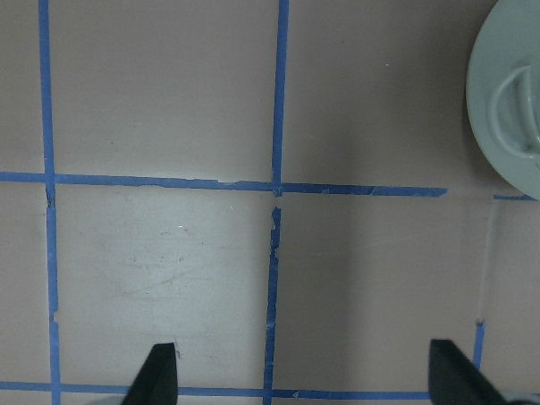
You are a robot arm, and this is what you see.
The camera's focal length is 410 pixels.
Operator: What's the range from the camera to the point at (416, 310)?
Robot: Approx. 18.5 inches
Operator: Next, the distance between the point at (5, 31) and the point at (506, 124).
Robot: Approx. 18.7 inches
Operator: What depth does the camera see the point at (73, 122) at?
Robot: Approx. 16.9 inches
